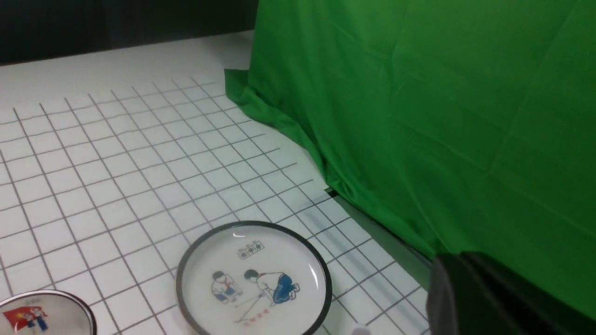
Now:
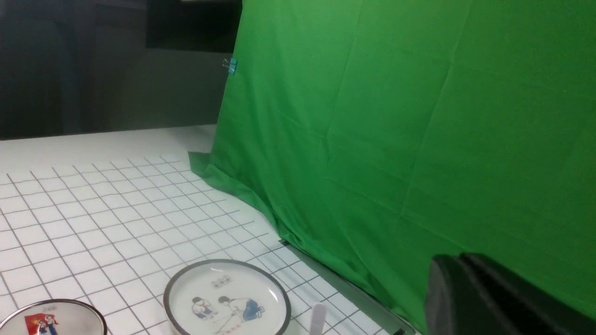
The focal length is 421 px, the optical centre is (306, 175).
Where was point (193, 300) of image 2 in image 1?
[214, 276]
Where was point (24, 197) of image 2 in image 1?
[30, 138]
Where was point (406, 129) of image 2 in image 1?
[510, 52]
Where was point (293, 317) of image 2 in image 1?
[335, 297]
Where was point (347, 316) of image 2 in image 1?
[404, 296]
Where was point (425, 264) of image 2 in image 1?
[517, 241]
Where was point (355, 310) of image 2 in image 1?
[416, 287]
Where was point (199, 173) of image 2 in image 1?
[235, 100]
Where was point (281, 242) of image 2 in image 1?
[328, 191]
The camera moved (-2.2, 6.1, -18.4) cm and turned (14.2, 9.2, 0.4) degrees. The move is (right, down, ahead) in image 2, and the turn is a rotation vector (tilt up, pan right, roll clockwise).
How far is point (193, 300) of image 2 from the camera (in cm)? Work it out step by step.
Same point in image 1: (214, 276)
Lens distortion: small
Corrected for the turn = (214, 276) rotated by (-14.2, -9.2, -0.4) degrees = (127, 406)
Disparity in y = 406 − 300 = 106 px
Pixels from centre = 406 − 175 = 231 px
Depth = (focal length × move down − pixels from centre × move ahead) / disparity = (421 × 6.1 − 231 × (-18.4)) / 106 = (2568.1 − (-4250.4)) / 106 = 6818.5 / 106 = 64.3 cm
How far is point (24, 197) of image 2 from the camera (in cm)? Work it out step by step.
Same point in image 1: (30, 138)
Lens distortion: small
Corrected for the turn = (30, 138) rotated by (-14.2, -9.2, -0.4) degrees = (-83, 248)
Disparity in x = -83 − 24 = -107 px
Pixels from centre = -83 − 306 = -389 px
Depth = (focal length × move right − pixels from centre × move ahead) / disparity = (421 × (-2.2) − (-389) × (-18.4)) / (-107) = (-926.2 − 7157.6) / (-107) = -8083.8 / (-107) = 75.5 cm
